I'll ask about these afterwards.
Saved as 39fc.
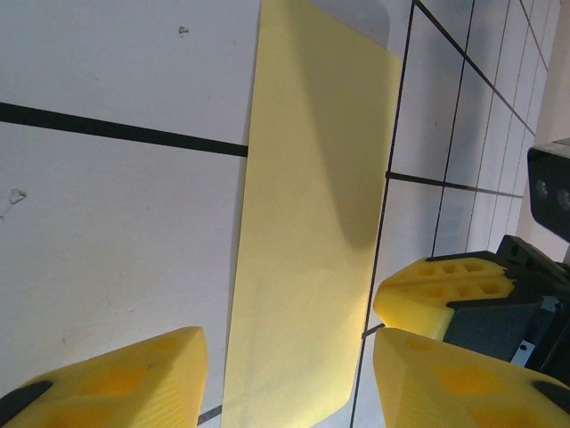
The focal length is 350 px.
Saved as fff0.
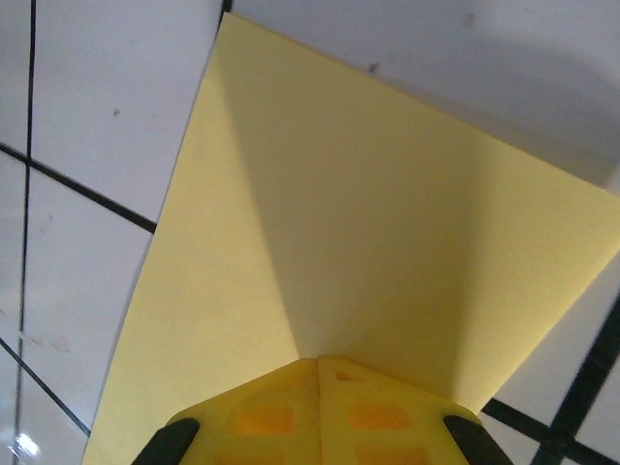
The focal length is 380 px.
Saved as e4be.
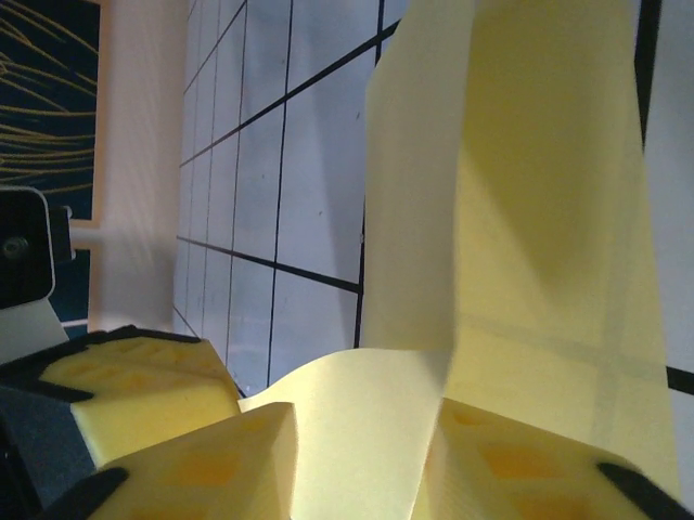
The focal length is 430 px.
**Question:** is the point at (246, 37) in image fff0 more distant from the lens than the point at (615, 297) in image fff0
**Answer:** yes

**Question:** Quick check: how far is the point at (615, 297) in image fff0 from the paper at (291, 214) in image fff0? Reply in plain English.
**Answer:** ~0.065 m

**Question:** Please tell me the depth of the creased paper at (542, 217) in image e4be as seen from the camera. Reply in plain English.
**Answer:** 0.103 m or so.

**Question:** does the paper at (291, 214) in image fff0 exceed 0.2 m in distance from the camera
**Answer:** no

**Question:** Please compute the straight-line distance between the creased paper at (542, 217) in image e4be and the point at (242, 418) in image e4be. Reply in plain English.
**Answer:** They're about 0.082 m apart.

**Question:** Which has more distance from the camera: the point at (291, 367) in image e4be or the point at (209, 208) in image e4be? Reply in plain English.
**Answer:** The farther one is the point at (209, 208) in image e4be.

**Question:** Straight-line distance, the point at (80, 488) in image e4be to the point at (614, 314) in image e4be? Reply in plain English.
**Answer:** It's about 0.100 m.

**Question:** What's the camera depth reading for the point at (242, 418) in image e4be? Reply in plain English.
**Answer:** Looks like 0.081 m.

